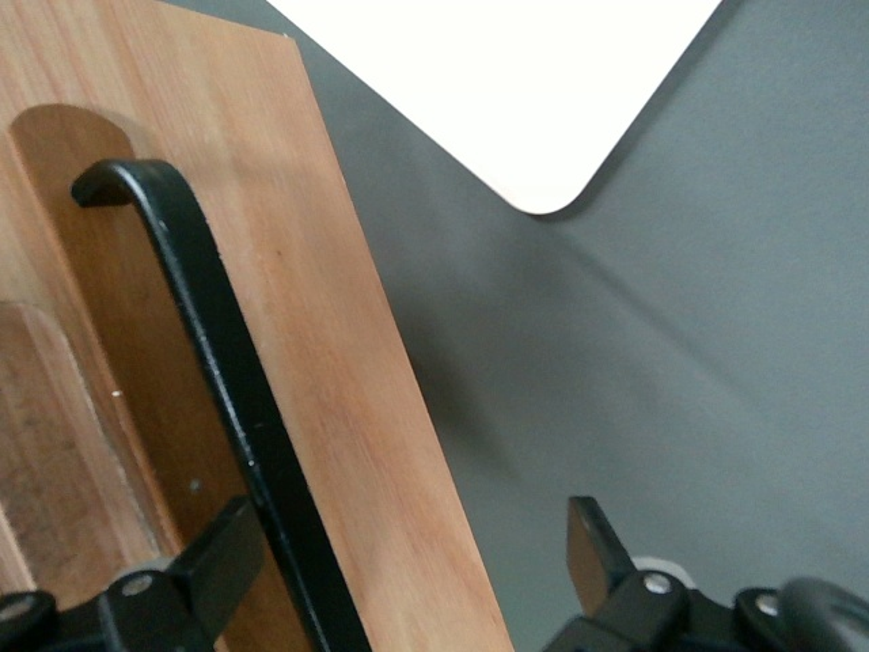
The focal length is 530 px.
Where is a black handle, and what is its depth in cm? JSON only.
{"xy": [155, 186], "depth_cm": 12.7}
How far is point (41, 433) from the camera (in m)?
0.134
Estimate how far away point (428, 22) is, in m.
0.351
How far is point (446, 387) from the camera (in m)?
0.432
